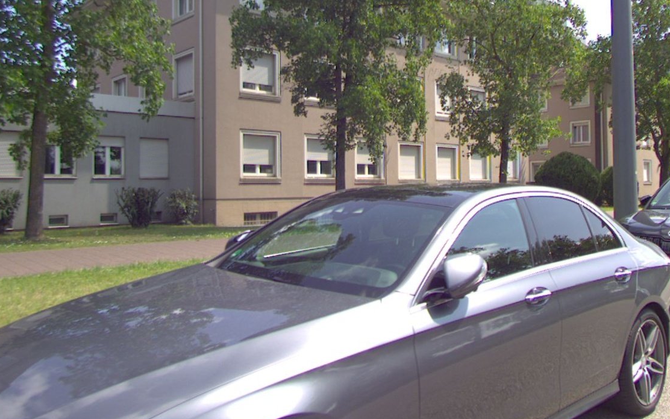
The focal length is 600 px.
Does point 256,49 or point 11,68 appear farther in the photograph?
point 256,49

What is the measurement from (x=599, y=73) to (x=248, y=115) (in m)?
32.1

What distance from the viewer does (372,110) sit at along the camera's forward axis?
18983 millimetres

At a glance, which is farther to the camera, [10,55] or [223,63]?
[223,63]

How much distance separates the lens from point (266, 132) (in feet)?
87.1

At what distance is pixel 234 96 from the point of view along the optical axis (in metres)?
25.4

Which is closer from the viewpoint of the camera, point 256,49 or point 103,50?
point 103,50

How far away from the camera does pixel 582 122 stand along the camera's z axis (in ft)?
157

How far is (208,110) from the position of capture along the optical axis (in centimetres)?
2524

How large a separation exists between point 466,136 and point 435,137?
3.96 m

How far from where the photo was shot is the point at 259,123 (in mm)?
26275

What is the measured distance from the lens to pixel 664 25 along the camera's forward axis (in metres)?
39.5

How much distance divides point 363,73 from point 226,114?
7.08 m

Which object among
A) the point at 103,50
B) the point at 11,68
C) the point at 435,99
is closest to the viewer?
the point at 11,68

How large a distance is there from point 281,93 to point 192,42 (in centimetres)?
445

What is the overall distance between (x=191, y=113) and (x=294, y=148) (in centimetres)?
485

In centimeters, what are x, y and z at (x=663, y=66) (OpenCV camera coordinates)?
(2313, -973, 4134)

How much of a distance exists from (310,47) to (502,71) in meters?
13.1

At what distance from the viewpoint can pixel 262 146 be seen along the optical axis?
1049 inches

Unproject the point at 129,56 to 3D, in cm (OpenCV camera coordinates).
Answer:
(-503, -360, 1448)

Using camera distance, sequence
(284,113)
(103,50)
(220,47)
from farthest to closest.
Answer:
(284,113) > (220,47) > (103,50)

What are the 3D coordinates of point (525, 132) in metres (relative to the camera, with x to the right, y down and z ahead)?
(8.73, -3.42, 27.24)

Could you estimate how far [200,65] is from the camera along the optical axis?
2542 cm
